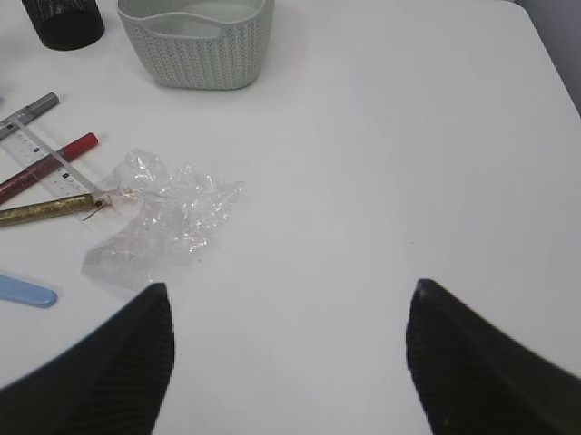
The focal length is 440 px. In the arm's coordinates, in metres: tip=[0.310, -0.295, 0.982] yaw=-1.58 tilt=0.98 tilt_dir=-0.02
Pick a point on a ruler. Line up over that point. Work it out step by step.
Ruler: pixel (23, 145)
Where the gripper would land: (279, 407)
Gap right in the image ~ -0.254 m
Gap up in the image ~ 0.247 m
Image right, in the arm's axes = (cos(yaw), sin(yaw)) = (cos(-1.58), sin(-1.58)) = (-0.009, -1.000)
Image up, in the arm's axes = (-sin(yaw), cos(yaw)) = (1.000, -0.009)
Move = gap right * image right + gap up * image up = -0.254 * (-0.009, -1.000) + 0.247 * (1.000, -0.009) = (0.249, 0.252) m
Goal = tip + move = (0.310, -0.295) + (0.249, 0.252) = (0.559, -0.043) m
Length of the move = sqrt(0.249**2 + 0.252**2) = 0.354 m
Already lined up (within 0.02 m)? 0.354 >= 0.02, so no
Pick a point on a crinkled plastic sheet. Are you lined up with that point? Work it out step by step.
Crinkled plastic sheet: pixel (186, 204)
Where the gripper would land: (279, 407)
Gap right in the image ~ -0.086 m
Gap up in the image ~ 0.175 m
Image right, in the arm's axes = (cos(yaw), sin(yaw)) = (cos(-1.58), sin(-1.58)) = (-0.009, -1.000)
Image up, in the arm's axes = (-sin(yaw), cos(yaw)) = (1.000, -0.009)
Move = gap right * image right + gap up * image up = -0.086 * (-0.009, -1.000) + 0.175 * (1.000, -0.009) = (0.176, 0.084) m
Goal = tip + move = (0.310, -0.295) + (0.176, 0.084) = (0.486, -0.211) m
Length of the move = sqrt(0.176**2 + 0.084**2) = 0.195 m
Lined up (within 0.02 m)? 0.195 >= 0.02, so no
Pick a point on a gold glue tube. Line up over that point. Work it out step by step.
Gold glue tube: pixel (82, 203)
Where the gripper would land: (279, 407)
Gap right in the image ~ -0.175 m
Gap up in the image ~ 0.170 m
Image right, in the arm's axes = (cos(yaw), sin(yaw)) = (cos(-1.58), sin(-1.58)) = (-0.009, -1.000)
Image up, in the arm's axes = (-sin(yaw), cos(yaw)) = (1.000, -0.009)
Move = gap right * image right + gap up * image up = -0.175 * (-0.009, -1.000) + 0.170 * (1.000, -0.009) = (0.172, 0.173) m
Goal = tip + move = (0.310, -0.295) + (0.172, 0.173) = (0.482, -0.122) m
Length of the move = sqrt(0.172**2 + 0.173**2) = 0.244 m
Already lined up (within 0.02 m)? 0.244 >= 0.02, so no
